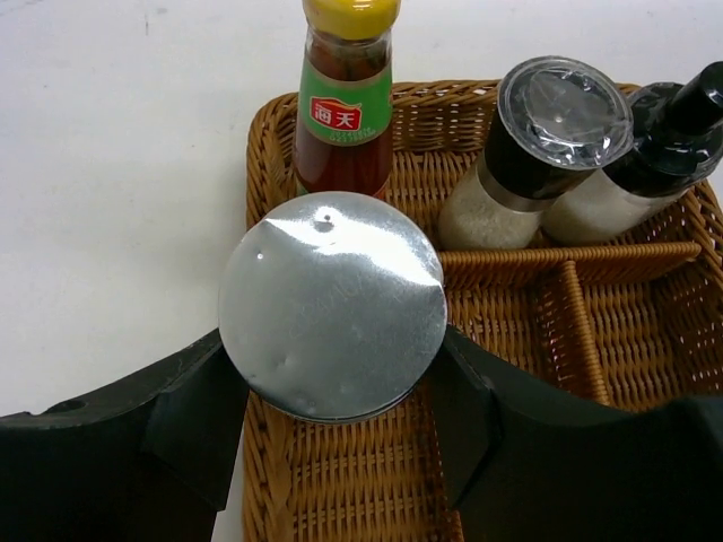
Prompt: Need depth of the red sauce bottle from the camera. Answer in cm. Don't use digits.
Response: seventeen centimetres

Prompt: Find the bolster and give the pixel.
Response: bolster not visible

Prompt: Locate a silver-lidded spice jar with one point.
Response: <333, 306>

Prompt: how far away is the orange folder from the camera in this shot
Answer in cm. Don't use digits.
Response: not in the image

Prompt: From where the camera stands, is the point at <639, 298> or the point at <254, 366> closer?
Response: the point at <254, 366>

Prompt: What's the z-distance of the point at <72, 45> from the camera? Answer in cm. Don't use digits.
Response: thirty-seven centimetres

